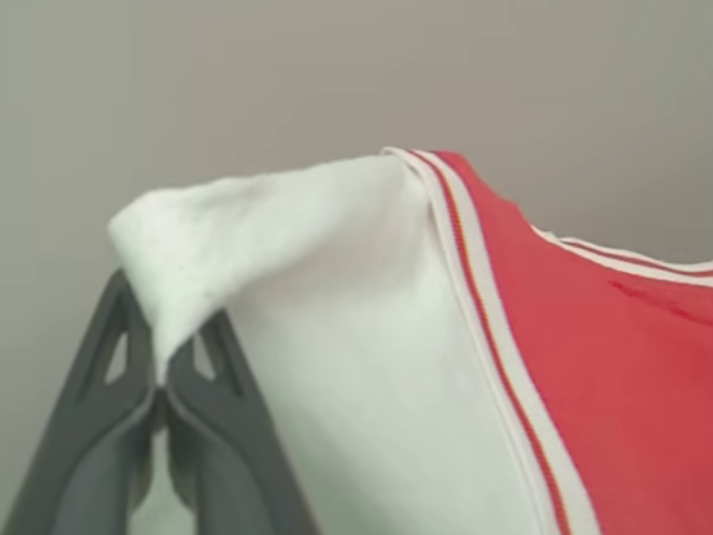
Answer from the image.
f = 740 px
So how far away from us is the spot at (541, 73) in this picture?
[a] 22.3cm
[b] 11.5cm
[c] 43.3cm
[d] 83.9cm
c
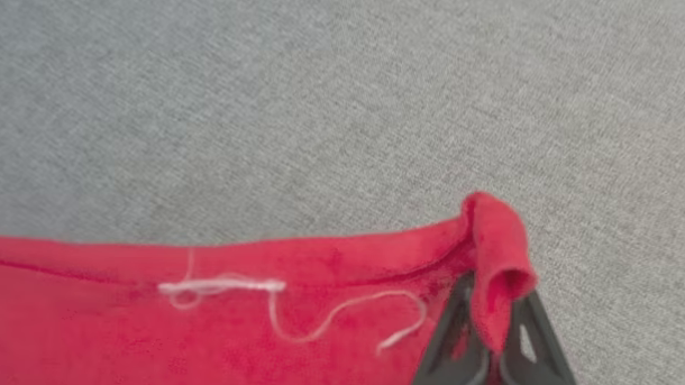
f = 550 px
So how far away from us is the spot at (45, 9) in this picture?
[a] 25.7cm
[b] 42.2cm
a
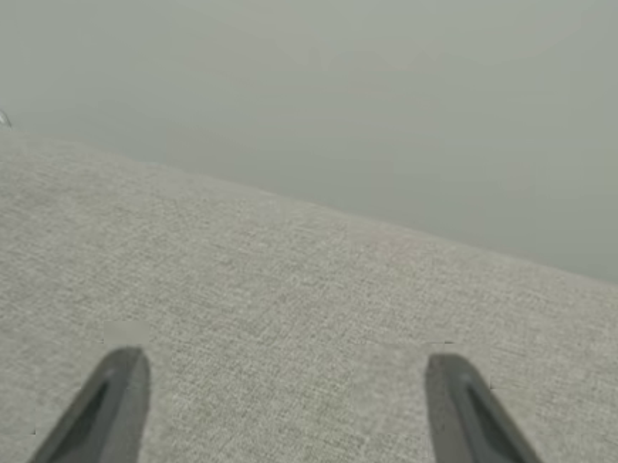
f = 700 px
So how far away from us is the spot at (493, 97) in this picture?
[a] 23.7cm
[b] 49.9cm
b
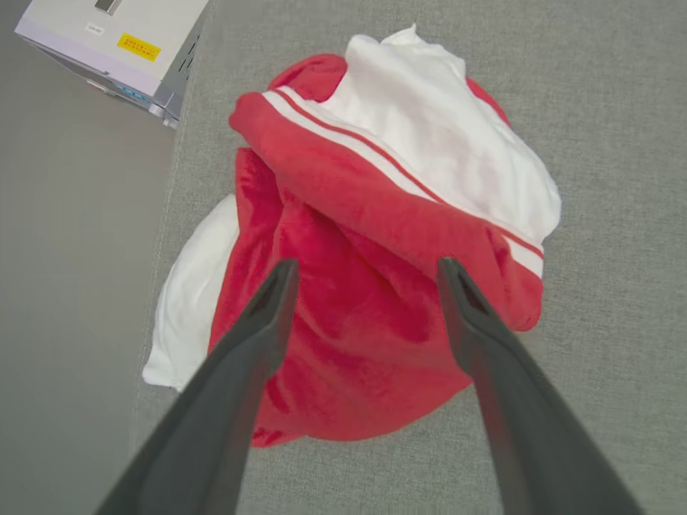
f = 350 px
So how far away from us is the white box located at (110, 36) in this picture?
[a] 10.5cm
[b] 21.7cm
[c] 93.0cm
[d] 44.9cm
d
